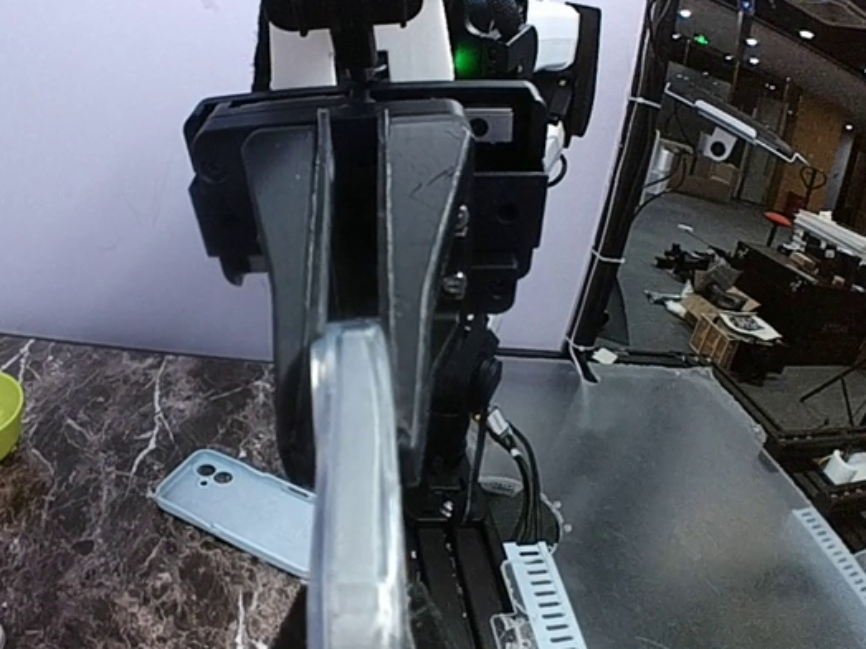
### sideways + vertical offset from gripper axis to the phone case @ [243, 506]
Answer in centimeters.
The alignment correction needed for the phone case @ [243, 506] in gripper coordinates is 9 cm to the left and 23 cm down.

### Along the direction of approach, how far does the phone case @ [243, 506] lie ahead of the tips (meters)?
To be level with the phone case @ [243, 506], the gripper must still advance 0.27 m.

